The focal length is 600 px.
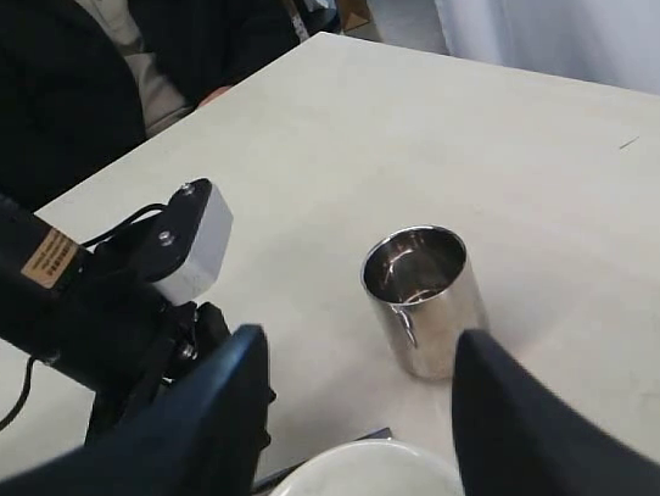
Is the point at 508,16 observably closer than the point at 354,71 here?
No

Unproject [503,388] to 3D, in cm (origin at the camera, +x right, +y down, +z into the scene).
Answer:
(2.6, 2.1, 9.2)

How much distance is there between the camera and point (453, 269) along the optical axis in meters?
0.36

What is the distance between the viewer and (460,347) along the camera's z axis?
11.2 centimetres

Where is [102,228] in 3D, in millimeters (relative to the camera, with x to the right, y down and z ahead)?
(-261, -23, 701)

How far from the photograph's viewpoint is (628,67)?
0.81 m

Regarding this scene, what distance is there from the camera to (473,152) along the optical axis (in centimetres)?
54.8

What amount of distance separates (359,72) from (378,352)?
0.45m

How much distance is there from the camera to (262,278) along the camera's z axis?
1.739 ft

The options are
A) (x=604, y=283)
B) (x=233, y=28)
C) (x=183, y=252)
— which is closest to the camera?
(x=183, y=252)

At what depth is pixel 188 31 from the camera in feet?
3.50

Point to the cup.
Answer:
(428,296)

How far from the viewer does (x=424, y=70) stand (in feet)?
2.29

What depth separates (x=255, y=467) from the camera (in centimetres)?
11.2

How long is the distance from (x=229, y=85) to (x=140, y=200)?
0.44 m

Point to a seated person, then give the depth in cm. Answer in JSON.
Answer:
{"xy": [67, 60], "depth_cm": 99.8}

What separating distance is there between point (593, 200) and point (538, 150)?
0.273 ft

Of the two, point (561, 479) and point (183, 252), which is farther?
point (183, 252)

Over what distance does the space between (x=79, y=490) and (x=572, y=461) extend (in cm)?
5.4
